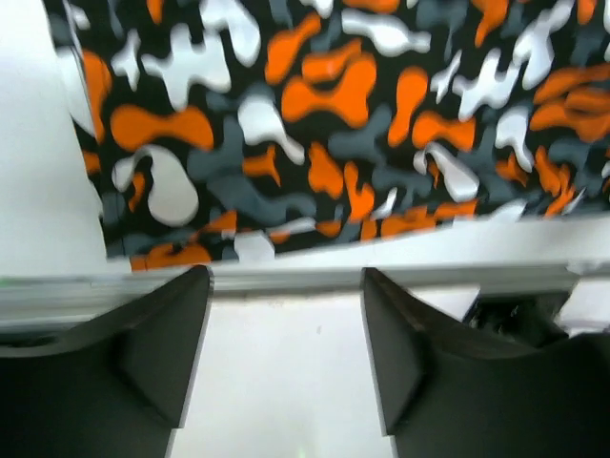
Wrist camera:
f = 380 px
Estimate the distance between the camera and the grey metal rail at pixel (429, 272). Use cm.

42.4 cm

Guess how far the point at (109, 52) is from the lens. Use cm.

19.9 cm

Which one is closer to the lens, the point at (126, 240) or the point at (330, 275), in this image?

the point at (126, 240)

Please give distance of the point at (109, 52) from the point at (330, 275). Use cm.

26.0 cm

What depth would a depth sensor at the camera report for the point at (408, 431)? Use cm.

8.6 cm

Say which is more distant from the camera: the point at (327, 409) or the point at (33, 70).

the point at (327, 409)

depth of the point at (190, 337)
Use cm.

12.4 cm

